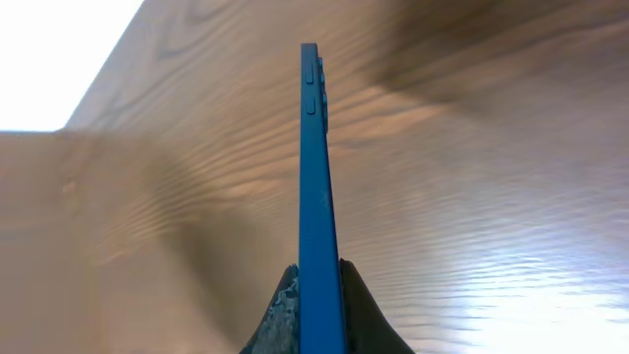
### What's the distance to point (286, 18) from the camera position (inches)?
approximately 12.4 inches

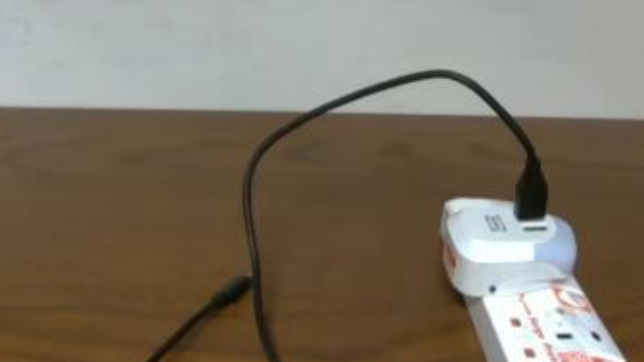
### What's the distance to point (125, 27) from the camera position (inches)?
approximately 22.6 inches

